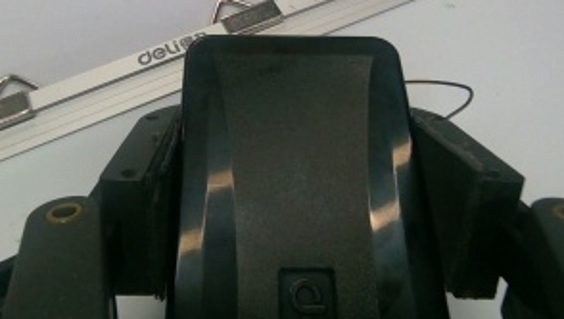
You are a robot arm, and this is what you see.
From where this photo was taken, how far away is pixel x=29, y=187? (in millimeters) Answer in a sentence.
In this image, the depth of pixel x=29, y=187 is roughly 105 millimeters.
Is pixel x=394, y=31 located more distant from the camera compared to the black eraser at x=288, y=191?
yes
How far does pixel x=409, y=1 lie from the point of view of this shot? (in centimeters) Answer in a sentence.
The range from the camera to pixel x=409, y=1 is 13.6 centimeters.
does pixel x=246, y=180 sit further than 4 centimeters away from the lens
yes
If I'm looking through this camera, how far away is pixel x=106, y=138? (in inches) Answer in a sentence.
The distance between the lens and pixel x=106, y=138 is 4.4 inches.
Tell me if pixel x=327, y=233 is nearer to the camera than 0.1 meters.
yes
